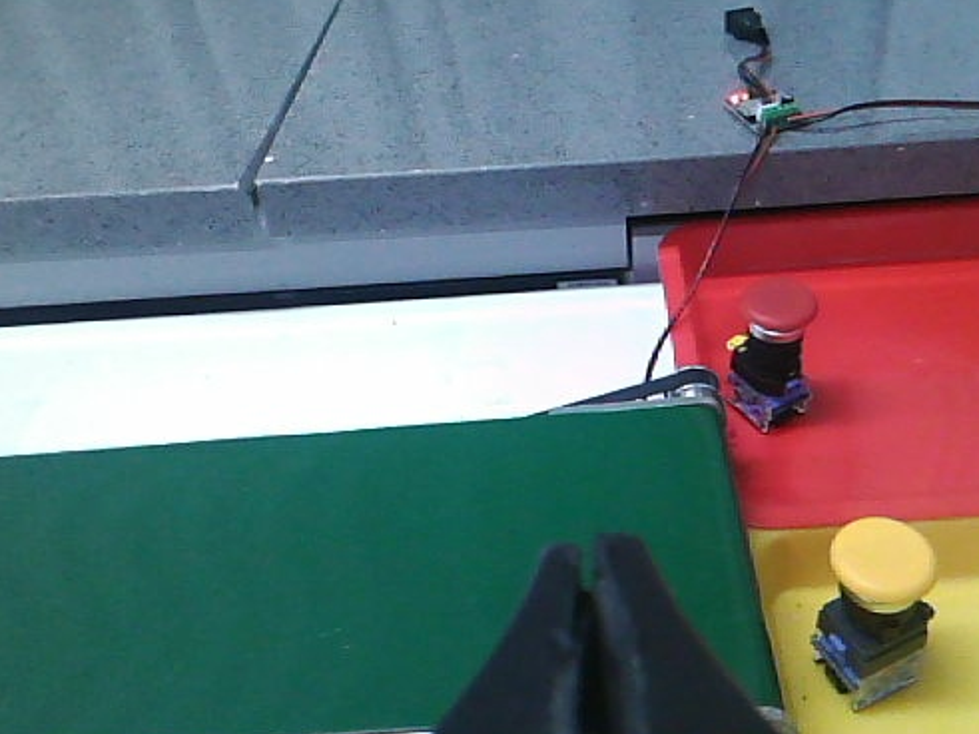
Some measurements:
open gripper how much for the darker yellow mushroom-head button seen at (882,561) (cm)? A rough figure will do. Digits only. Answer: 4
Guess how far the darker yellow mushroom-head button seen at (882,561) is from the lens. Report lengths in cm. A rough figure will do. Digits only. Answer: 36
